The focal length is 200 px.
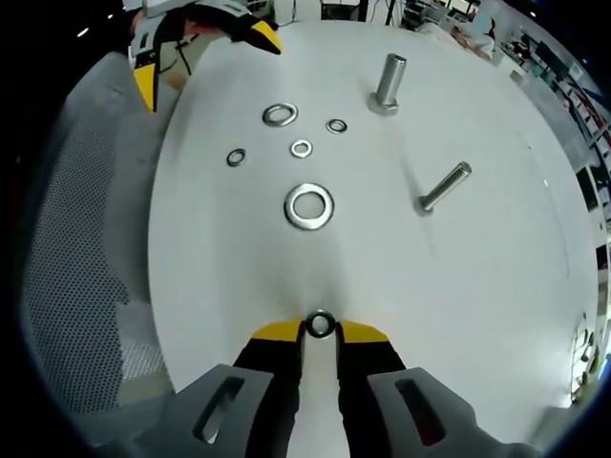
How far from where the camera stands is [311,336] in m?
0.119

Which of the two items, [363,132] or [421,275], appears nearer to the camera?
[421,275]

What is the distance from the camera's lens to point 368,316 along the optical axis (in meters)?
0.122

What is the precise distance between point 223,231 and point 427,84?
321 millimetres

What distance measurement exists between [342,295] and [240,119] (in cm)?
18.6

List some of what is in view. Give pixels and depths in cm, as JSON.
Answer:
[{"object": "small washer", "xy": [321, 323], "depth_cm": 12.1}]

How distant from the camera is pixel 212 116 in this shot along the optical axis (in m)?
0.176

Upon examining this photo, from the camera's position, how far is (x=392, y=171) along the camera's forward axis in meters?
0.151

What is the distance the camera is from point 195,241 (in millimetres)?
137

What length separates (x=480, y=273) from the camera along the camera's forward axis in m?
0.126

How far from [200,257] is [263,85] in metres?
0.203

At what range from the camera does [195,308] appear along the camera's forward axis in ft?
0.405

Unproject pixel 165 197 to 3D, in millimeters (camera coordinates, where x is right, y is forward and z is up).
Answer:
(-136, 150, 34)

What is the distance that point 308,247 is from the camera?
135 mm

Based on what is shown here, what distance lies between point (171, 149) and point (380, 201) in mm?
215

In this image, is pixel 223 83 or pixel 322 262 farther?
pixel 223 83

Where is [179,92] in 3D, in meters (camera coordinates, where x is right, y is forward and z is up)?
(-0.205, 0.202, 0.218)

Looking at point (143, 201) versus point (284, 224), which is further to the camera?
point (143, 201)
